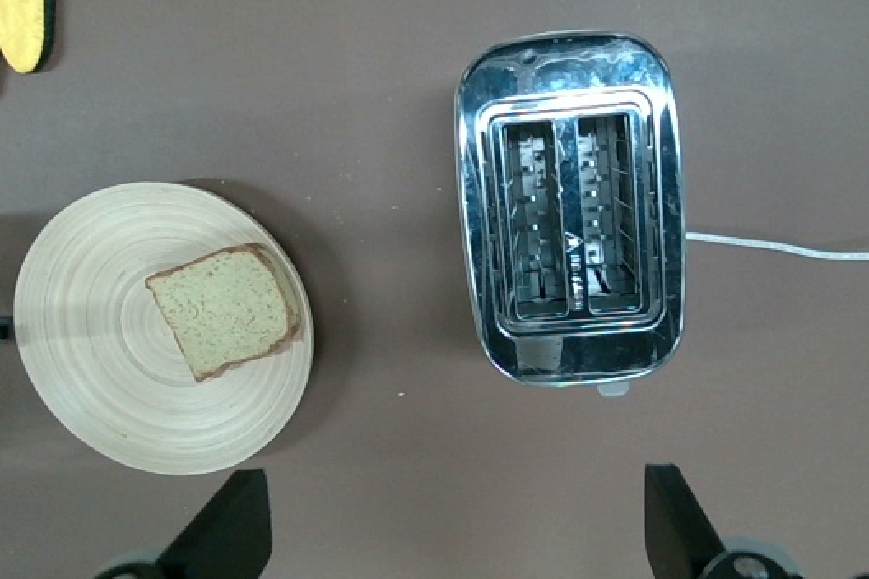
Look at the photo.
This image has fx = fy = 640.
Prompt: Ignore everything else; how wide is the toaster @ (573,209)? Roughly is fine.
Response: Around 15 centimetres

Prompt: How long do you think the toaster @ (573,209) is? Roughly is fine.
Response: Around 25 centimetres

Prompt: What is the depth value of the toaster @ (573,209)? Roughly is fine.
Response: Around 45 centimetres

